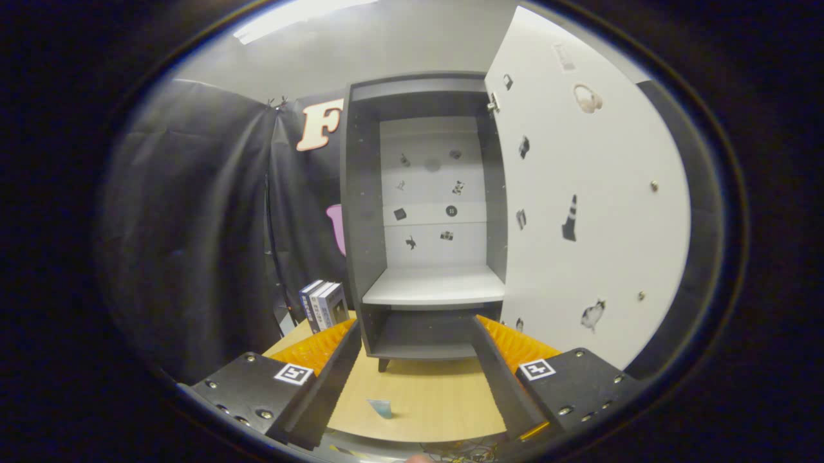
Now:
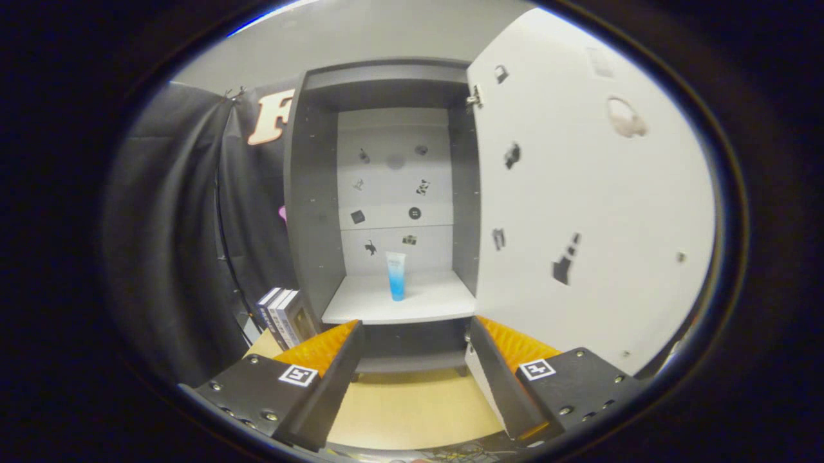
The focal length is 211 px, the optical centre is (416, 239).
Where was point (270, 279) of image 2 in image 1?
[314, 272]
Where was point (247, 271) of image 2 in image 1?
[292, 264]
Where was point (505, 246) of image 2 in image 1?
[526, 224]
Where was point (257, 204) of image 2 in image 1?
[305, 204]
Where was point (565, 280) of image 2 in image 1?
[573, 237]
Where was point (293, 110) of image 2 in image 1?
[344, 118]
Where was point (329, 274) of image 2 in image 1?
[371, 265]
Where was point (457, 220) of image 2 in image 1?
[490, 216]
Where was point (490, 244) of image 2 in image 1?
[515, 226]
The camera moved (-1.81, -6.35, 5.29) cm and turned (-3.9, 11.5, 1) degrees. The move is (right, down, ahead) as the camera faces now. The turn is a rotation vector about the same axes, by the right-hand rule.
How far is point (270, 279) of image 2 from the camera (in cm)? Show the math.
Match in image 1: (314, 272)
Lens distortion: too large to triangulate
Depth by eye ≈ 75.8 cm
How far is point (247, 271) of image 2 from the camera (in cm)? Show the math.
Match in image 1: (292, 264)
Lens distortion: too large to triangulate
Depth by eye ≈ 71.3 cm
